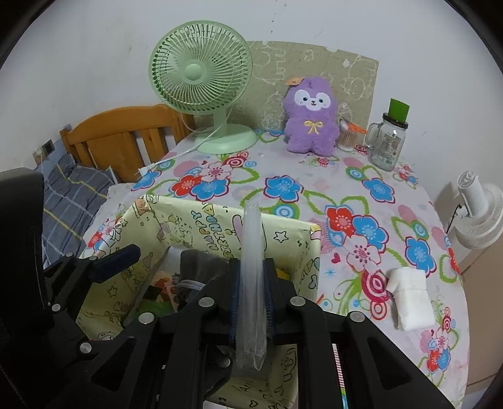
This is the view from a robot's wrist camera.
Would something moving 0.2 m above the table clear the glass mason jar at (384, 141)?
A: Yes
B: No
A
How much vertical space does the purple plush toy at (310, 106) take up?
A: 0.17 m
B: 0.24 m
A
